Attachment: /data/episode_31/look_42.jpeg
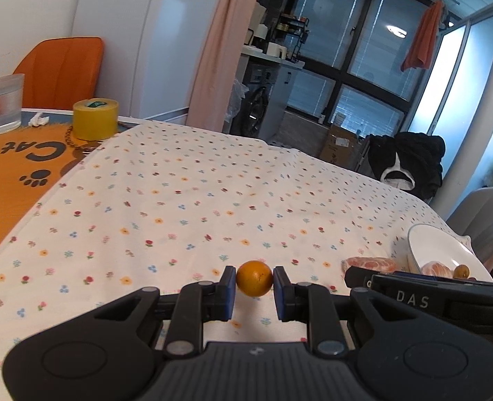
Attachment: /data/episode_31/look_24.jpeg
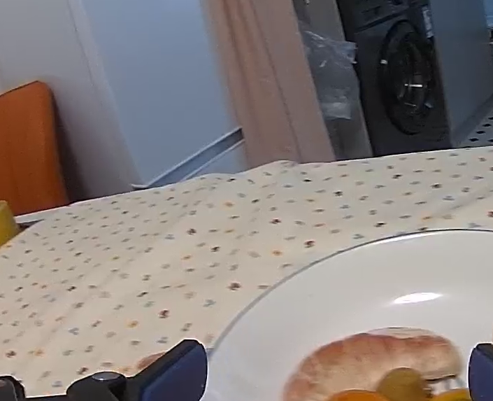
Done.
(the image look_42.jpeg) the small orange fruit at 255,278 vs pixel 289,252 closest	the small orange fruit at 255,278
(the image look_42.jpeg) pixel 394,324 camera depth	6 centimetres
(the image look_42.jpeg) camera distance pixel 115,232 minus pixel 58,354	15 centimetres
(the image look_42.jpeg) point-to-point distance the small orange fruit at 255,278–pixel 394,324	9 centimetres
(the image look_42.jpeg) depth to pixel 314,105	265 centimetres
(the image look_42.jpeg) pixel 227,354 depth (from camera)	6 centimetres
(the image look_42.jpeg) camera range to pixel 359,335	7 centimetres
